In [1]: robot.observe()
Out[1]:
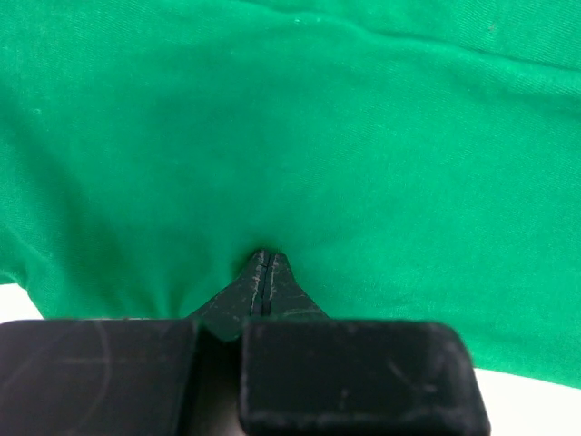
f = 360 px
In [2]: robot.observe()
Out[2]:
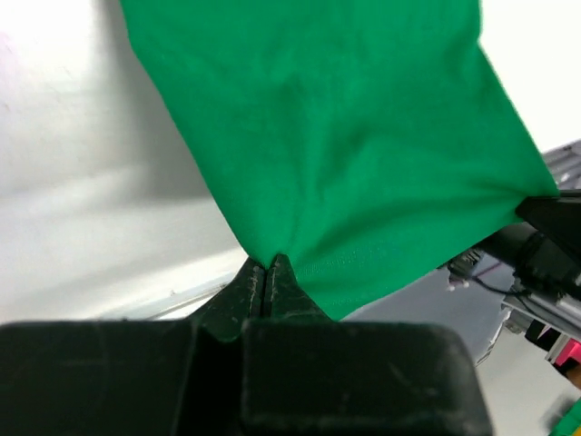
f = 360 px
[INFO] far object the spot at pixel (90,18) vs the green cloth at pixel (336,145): the green cloth at pixel (336,145)
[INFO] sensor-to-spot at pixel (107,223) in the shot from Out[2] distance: 20.1 cm
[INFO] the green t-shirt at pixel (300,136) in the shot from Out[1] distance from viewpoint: 13.7 cm
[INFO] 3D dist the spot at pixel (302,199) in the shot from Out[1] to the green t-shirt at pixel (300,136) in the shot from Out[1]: 2.5 cm
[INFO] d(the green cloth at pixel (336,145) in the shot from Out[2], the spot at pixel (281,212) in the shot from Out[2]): 6.8 cm
